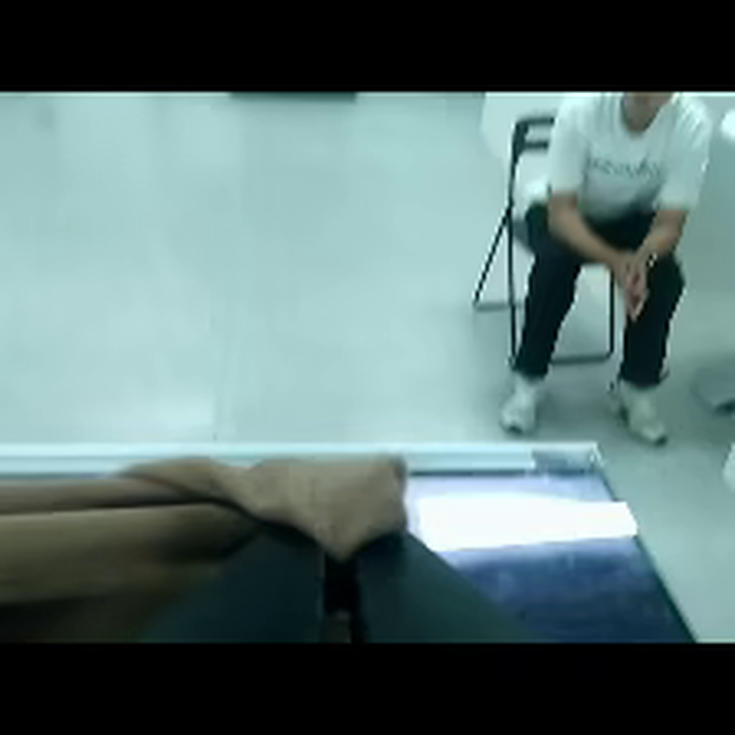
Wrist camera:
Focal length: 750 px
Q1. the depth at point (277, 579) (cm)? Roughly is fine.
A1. ~11 cm

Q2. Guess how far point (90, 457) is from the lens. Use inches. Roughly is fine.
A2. ~50 in

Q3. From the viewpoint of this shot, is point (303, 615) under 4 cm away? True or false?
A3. false

